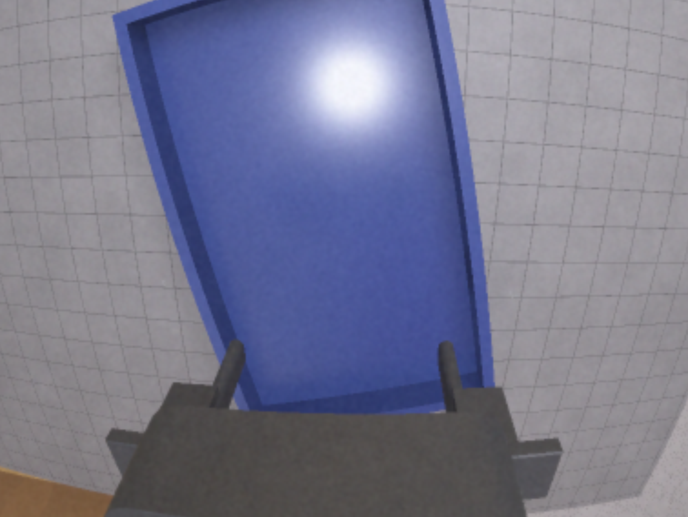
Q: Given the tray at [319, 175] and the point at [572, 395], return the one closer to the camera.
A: the tray at [319, 175]
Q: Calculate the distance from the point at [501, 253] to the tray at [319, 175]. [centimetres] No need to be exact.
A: 10 centimetres
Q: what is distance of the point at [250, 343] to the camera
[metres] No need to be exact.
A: 0.28 metres
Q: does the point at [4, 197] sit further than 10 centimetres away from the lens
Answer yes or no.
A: yes
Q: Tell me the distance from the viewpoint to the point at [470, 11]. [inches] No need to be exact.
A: 8 inches
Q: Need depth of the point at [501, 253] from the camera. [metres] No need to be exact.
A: 0.25 metres
